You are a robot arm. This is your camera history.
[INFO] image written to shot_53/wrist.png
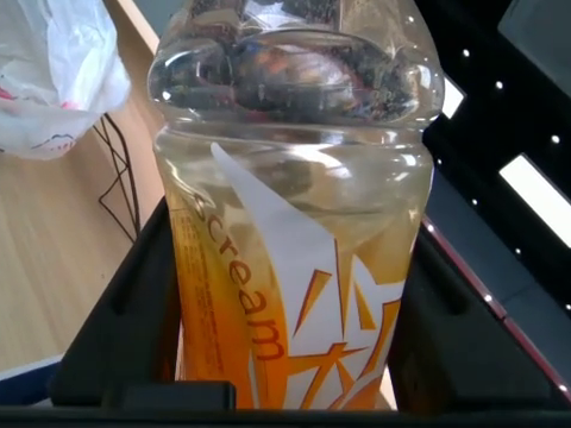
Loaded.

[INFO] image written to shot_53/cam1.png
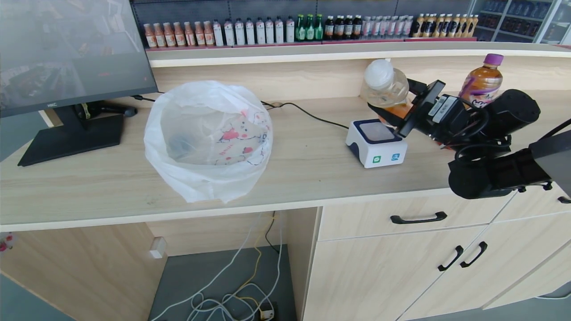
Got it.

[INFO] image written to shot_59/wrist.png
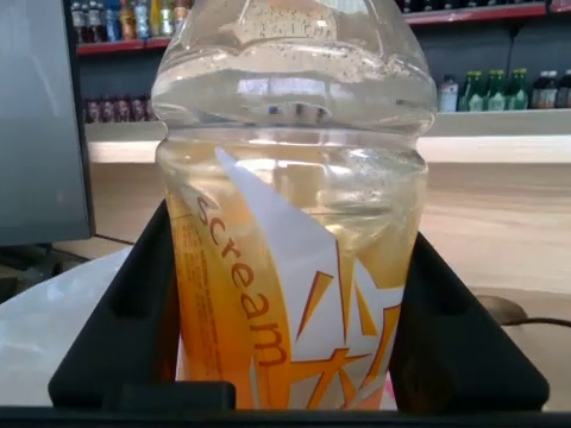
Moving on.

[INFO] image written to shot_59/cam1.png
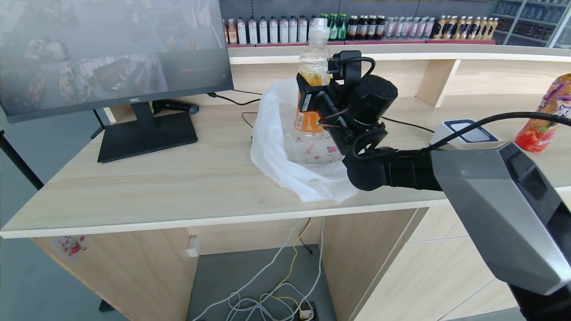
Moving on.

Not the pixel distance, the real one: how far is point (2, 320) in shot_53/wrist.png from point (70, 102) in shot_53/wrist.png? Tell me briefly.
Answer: I get 248 mm.
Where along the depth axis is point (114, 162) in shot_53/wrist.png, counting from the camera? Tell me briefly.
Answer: I'd estimate 571 mm.
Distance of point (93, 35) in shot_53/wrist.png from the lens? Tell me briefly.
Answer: Its depth is about 407 mm.
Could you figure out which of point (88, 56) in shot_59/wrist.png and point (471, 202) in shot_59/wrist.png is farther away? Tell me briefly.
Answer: Point (88, 56) in shot_59/wrist.png is farther.
